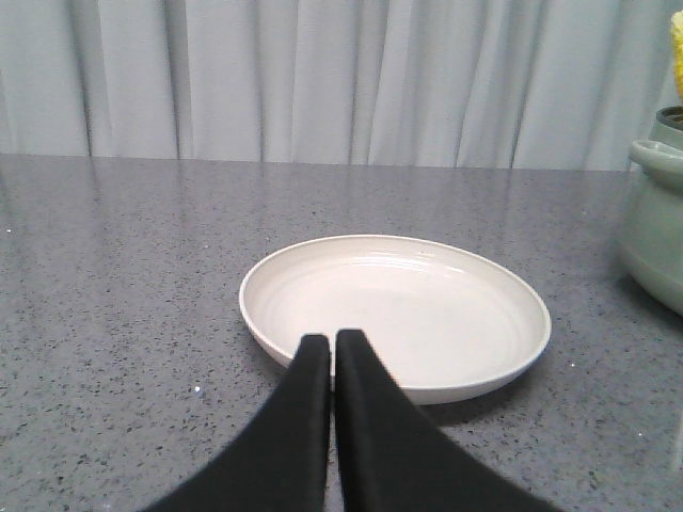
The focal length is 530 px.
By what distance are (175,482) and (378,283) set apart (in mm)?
209

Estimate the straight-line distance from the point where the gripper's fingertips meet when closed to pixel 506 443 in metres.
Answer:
0.19

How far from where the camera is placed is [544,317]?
1.073ft

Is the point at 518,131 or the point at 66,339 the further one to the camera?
the point at 518,131

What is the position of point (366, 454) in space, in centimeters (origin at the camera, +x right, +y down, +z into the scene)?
(0.5, 2.9, 7.1)

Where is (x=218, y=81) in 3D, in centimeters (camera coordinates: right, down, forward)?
(-15.2, -20.8, 72.4)

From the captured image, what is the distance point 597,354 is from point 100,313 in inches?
13.01

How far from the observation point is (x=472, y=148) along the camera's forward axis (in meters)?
0.78

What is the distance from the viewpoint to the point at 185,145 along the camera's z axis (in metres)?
0.77

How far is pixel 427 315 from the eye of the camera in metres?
0.37

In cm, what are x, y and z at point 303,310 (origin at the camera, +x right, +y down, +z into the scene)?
(-1.8, 5.3, 36.3)

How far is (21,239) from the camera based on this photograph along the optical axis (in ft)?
1.58

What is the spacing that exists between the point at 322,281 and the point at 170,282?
120 mm

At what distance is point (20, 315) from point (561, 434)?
0.34 m

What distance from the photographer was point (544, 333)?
1.017ft

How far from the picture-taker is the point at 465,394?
269 millimetres

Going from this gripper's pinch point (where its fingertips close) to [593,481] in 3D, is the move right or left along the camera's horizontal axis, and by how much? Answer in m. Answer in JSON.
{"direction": "right", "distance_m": 0.121}

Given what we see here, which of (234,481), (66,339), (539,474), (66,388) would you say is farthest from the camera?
(66,339)

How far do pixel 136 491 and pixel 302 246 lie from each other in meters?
0.22

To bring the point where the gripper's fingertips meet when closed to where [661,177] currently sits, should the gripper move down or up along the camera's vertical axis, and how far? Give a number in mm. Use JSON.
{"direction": "up", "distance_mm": 68}

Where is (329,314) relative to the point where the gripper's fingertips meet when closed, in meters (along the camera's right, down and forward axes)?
(-0.001, 0.025, 0.242)

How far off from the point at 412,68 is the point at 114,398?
591 millimetres

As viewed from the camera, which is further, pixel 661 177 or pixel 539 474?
pixel 661 177

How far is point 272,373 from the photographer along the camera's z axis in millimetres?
311

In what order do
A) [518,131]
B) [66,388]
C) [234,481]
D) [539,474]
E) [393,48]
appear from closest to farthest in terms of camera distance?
[234,481] < [539,474] < [66,388] < [393,48] < [518,131]

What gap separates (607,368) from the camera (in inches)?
12.95

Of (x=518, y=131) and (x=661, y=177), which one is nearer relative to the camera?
(x=661, y=177)
